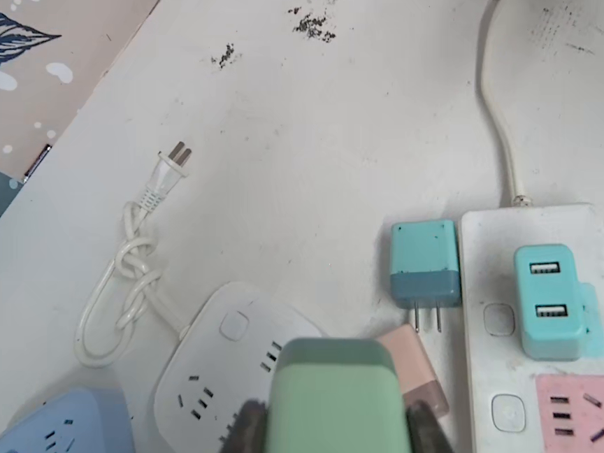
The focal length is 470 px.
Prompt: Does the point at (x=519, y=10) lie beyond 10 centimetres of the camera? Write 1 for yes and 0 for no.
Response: 1

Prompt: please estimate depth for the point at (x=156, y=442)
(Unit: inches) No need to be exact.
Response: 13 inches.

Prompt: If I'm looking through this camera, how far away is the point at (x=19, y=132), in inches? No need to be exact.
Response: I'd say 20 inches.

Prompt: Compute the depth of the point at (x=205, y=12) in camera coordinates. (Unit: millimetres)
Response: Roughly 493 millimetres from the viewpoint.

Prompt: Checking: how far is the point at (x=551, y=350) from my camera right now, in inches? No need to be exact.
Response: The depth is 8 inches.

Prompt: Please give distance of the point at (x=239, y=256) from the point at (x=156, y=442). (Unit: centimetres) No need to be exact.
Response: About 12 centimetres.

